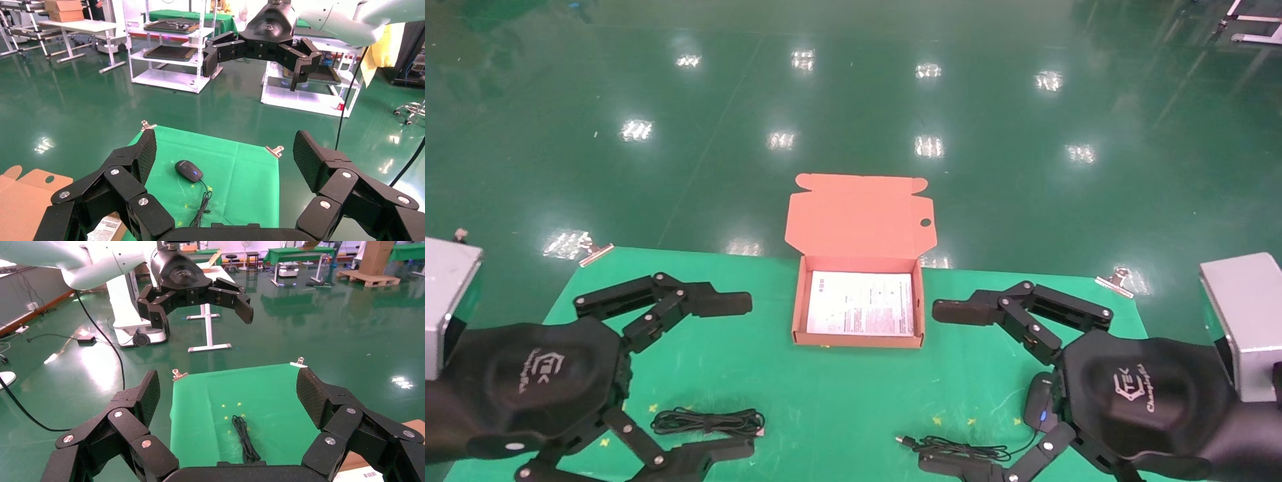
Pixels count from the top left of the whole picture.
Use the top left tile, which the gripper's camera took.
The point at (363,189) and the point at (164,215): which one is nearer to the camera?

point at (164,215)

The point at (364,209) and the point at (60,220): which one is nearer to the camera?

point at (60,220)

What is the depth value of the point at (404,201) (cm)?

9.0

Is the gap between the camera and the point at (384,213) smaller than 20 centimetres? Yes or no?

Yes

